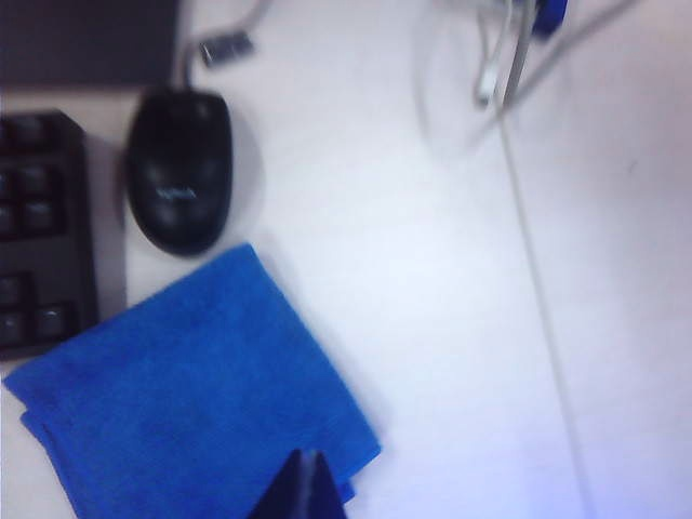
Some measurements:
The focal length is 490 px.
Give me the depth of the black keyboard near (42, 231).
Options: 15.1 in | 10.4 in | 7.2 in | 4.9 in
10.4 in

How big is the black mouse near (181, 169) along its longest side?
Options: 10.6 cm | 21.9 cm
10.6 cm

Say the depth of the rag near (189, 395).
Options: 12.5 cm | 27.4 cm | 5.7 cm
27.4 cm

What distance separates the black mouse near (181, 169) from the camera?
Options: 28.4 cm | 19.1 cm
28.4 cm

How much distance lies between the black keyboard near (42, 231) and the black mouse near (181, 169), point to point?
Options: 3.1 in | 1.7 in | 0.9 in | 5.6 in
3.1 in

